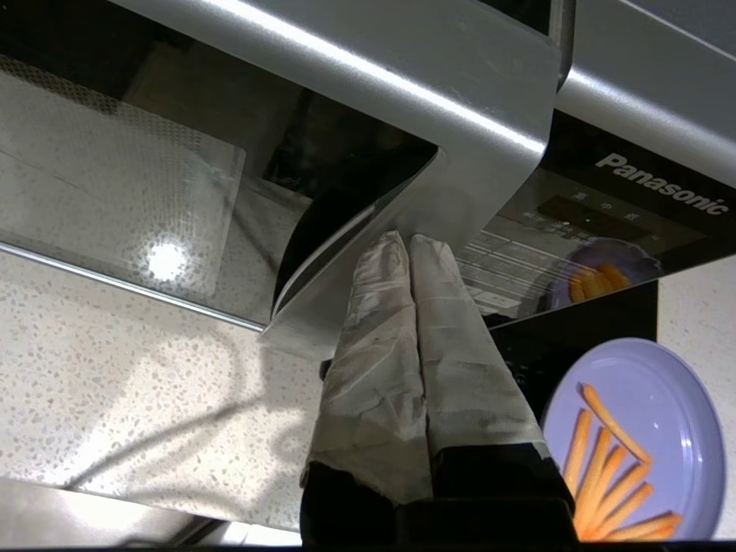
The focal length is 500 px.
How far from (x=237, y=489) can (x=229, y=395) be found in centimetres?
6.0

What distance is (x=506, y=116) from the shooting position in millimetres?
112

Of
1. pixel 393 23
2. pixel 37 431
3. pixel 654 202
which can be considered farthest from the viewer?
pixel 37 431

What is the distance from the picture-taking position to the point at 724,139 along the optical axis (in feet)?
0.427

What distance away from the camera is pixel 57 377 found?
0.301 m

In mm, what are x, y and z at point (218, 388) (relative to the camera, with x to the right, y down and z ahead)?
(-100, 75, 332)

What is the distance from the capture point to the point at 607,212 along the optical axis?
164 mm

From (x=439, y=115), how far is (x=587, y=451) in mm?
380

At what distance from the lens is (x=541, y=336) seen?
0.422 m

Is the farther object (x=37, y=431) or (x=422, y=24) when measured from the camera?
(x=37, y=431)

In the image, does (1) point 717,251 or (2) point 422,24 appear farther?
(1) point 717,251

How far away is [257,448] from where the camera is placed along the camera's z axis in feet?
1.084

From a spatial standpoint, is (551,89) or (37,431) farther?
(37,431)

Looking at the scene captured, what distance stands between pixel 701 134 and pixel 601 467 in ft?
1.157

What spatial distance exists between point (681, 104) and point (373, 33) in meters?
0.081

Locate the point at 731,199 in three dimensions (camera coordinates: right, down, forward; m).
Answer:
(0.104, -0.022, 0.145)

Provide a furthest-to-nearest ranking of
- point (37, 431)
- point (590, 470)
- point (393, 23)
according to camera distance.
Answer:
point (590, 470), point (37, 431), point (393, 23)

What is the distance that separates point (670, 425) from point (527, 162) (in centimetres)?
42.7

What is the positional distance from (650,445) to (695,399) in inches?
2.33

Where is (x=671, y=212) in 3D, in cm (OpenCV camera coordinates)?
(9.4, -2.0, 15.7)

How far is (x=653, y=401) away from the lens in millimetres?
438

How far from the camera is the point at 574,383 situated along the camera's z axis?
1.347 feet

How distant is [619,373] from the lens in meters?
0.427
